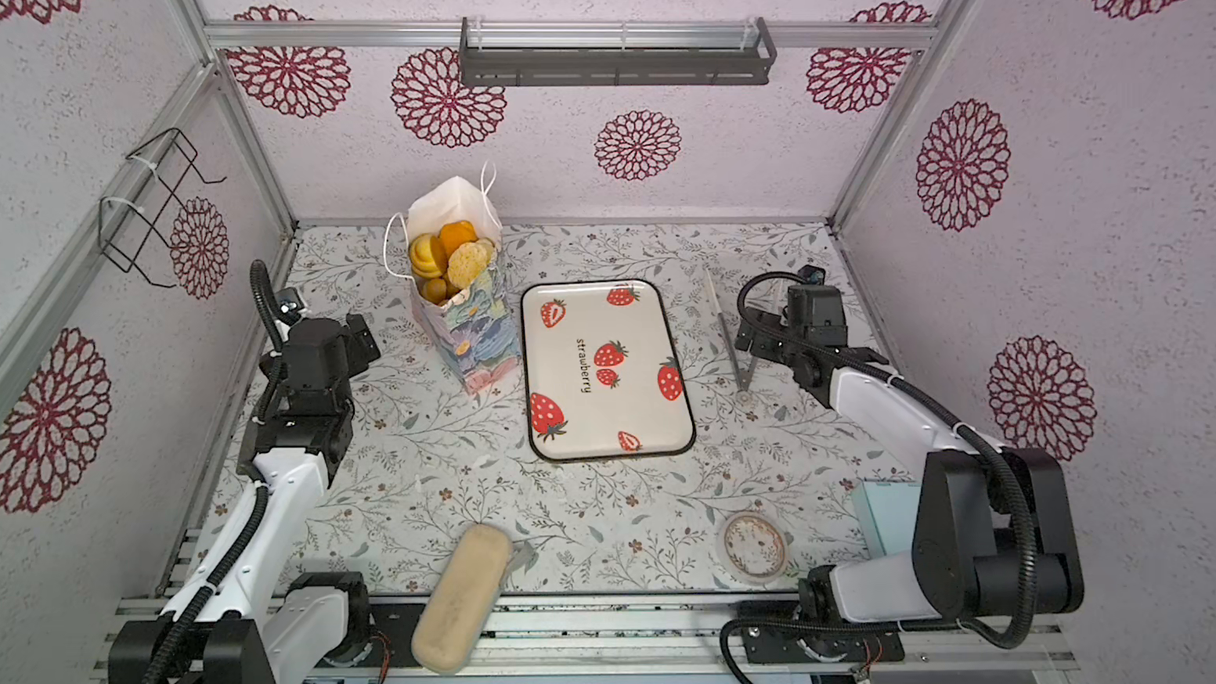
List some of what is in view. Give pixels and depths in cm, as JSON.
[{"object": "round tape roll", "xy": [752, 548], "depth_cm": 83.2}, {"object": "beige long baguette loaf", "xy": [476, 562], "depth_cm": 79.2}]
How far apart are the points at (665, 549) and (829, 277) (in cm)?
64.0
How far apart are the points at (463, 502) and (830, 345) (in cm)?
55.8
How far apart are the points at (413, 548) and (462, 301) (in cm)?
36.4
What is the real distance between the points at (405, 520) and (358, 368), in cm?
25.3
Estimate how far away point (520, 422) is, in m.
0.954
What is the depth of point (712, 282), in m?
1.144
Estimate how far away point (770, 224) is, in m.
1.246
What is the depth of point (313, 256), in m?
1.187
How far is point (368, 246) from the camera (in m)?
1.200
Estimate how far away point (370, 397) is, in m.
0.985
